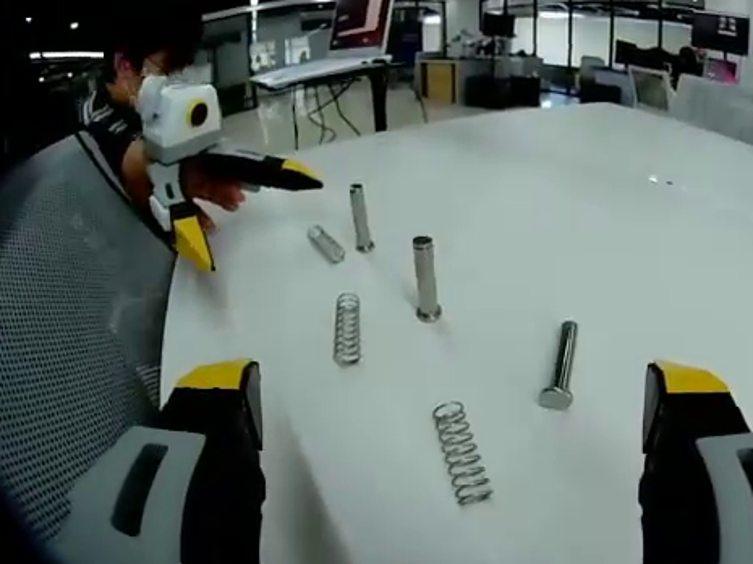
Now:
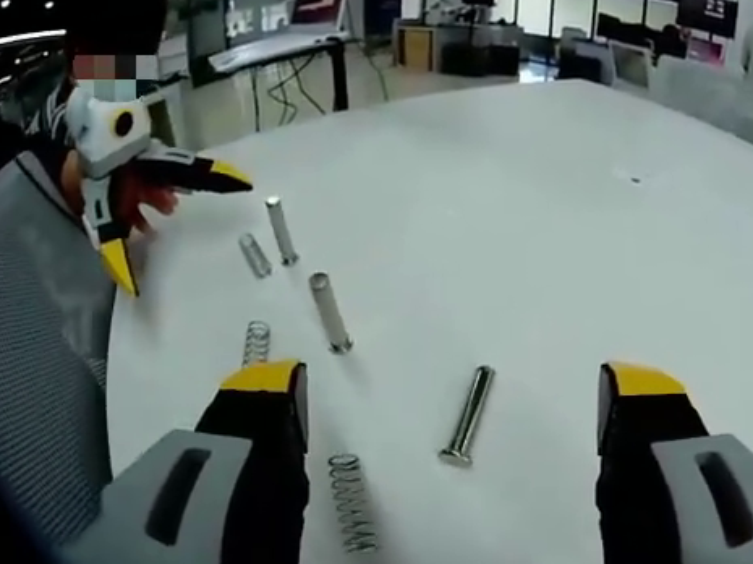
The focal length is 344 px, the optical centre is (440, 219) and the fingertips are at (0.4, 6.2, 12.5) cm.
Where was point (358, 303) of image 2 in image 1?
[443, 279]
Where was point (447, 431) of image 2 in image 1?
[547, 373]
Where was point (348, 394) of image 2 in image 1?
[443, 353]
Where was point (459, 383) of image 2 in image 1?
[547, 335]
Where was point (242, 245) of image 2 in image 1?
[310, 236]
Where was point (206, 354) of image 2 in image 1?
[290, 327]
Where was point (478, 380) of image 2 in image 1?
[567, 331]
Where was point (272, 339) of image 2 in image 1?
[360, 311]
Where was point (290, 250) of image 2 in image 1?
[367, 237]
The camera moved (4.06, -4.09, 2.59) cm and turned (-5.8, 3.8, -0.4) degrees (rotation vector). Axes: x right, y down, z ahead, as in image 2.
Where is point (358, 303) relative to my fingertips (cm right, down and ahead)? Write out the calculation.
In image 1: (443, 279)
Lens distortion: small
With the camera's turn undone = (443, 279) rotated by (5.8, -3.8, 0.4) degrees = (420, 244)
Parallax in x = 420 - 358 = 62 px
Pixels from centre = 420 - 440 = -20 px
Depth = (focal length × move right - pixels from centre × move ahead) / parallax = (344 × 4.06 - (-20) × 2.59) / 62 = (1396.64 - (-51.8)) / 62 = 1448.44 / 62 = 23.4 cm
Right of the camera ≈ -5.8 cm
Down from the camera ≈ 6.0 cm
Offset = (right, down, depth) - fingertips = (-5.8, 6.0, 23.4) - (0.4, 6.2, 12.5) = (-6.2, -0.2, 10.9) cm
Between the fingers? no
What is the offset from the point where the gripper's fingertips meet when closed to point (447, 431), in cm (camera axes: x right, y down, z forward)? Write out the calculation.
In image 1: (547, 373)
Lens distortion: too large to triangulate
Estimated depth ≈ 15.6 cm
Right of the camera ≈ 0.4 cm
Down from the camera ≈ 11.1 cm
Offset = (right, down, depth) - fingertips = (0.4, 11.1, 15.6) - (0.4, 6.2, 12.5) = (0.0, 4.9, 3.1) cm
Between the fingers? no
